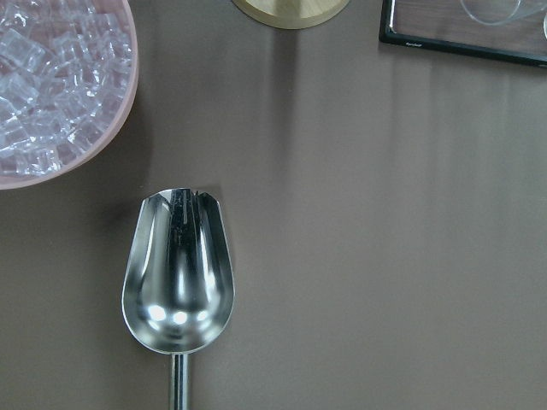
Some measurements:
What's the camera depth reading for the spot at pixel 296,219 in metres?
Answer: ~0.394 meters.
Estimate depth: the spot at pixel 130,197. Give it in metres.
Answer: ~0.378 meters.
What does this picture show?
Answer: A shiny metal scoop lies on a grey-brown surface near a pink container full of clear, ice-like cubes.
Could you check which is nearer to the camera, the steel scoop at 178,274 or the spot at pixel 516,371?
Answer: The steel scoop at 178,274.
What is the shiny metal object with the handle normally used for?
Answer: Scooping up ice or other loose items
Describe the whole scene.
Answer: A shiny metal scoop rests on a plain grey-brown surface, with its handle running off the bottom edge of the photo. At the top left is part of a round pink container filled with clear cubes. Along the top edge are part of a round gold-coloured object and the corner of a dark-edged tray with clear, glass-like items on it.
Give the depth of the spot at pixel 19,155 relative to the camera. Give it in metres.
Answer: ~0.300 meters.
